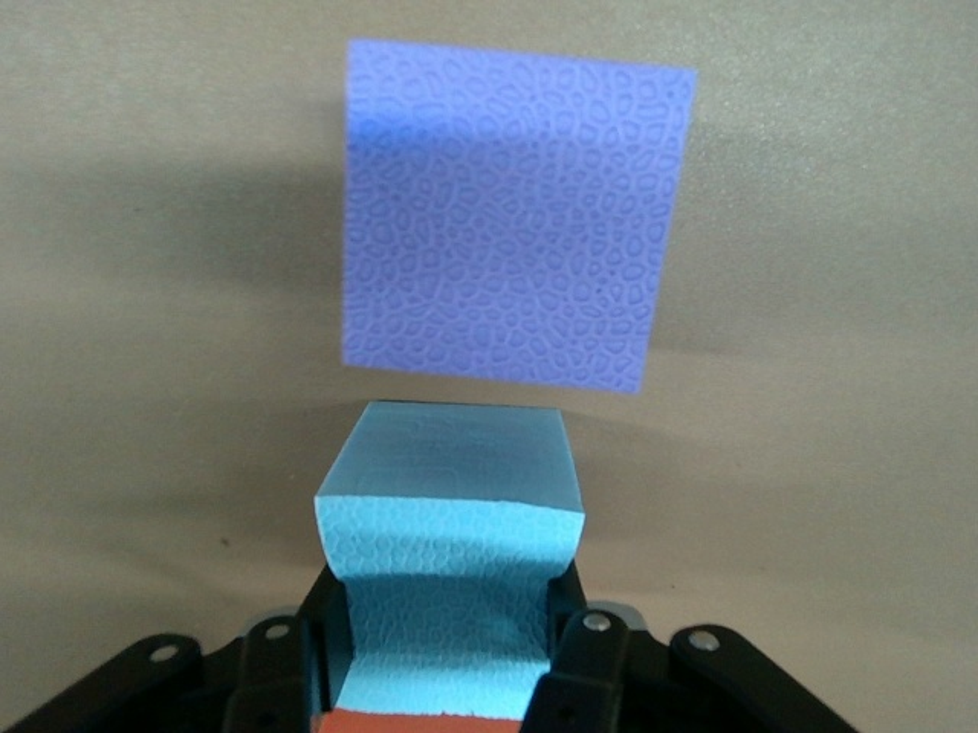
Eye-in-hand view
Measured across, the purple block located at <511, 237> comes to 92 mm.
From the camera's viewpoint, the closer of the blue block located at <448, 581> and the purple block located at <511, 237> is the blue block.
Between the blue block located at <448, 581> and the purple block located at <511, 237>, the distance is 94 mm.
